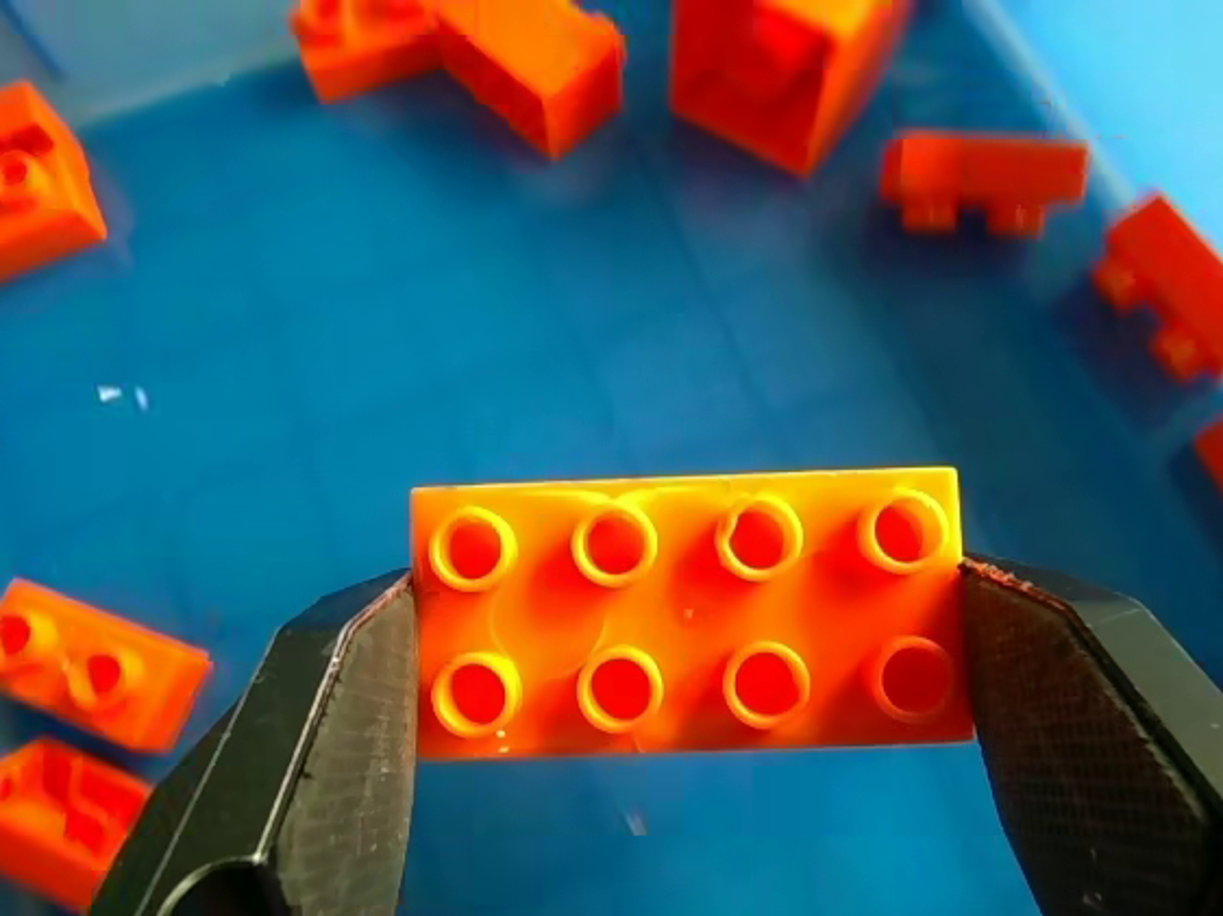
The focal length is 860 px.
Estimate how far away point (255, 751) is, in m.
0.064
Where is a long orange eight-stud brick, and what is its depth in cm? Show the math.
Location: (693, 571)
Endpoints: (420, 623), (955, 604)
Apparent size = √((955 − 420)² + (623 − 604)²) = 535 px
Real size ≈ 5.9 cm
Distance from the camera = focal length × real size / apparent size = 860 × 5.9 / 535 = 9.5 cm
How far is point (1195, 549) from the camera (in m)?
0.131
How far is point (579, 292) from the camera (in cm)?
14.9
